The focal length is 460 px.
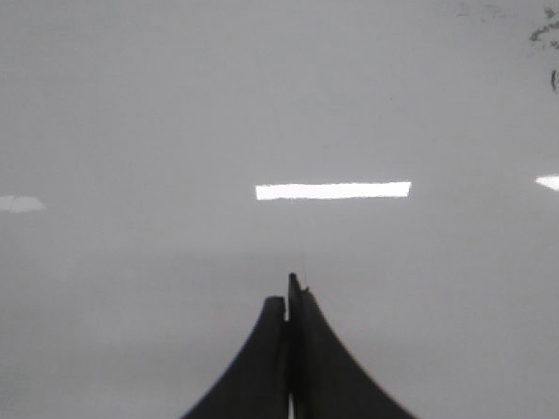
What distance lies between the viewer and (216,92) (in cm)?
31.9

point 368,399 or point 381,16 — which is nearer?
point 368,399

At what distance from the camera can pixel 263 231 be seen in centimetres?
31.2

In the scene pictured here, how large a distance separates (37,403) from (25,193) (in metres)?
0.144

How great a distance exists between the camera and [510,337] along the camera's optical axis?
304 millimetres

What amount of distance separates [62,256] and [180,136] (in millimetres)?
114

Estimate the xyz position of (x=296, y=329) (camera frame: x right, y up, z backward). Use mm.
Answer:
(4, -25, -96)

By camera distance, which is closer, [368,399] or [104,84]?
[368,399]

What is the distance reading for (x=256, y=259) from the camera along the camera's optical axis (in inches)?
12.24

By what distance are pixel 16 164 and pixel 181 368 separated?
0.586 feet

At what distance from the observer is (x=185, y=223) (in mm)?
314

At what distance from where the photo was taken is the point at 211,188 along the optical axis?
1.033 feet

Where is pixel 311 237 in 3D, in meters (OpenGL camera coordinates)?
(0.021, -0.019, -0.310)

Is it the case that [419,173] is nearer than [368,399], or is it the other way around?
[368,399]

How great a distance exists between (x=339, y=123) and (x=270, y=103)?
49 millimetres

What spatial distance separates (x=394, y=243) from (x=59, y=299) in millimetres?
229

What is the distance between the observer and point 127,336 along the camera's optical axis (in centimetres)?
31.7

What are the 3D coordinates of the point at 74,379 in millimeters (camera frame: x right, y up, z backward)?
(-139, -115, -321)

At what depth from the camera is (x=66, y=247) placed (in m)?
0.319

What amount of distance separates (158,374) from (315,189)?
6.39 inches

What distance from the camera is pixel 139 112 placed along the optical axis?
12.63 inches
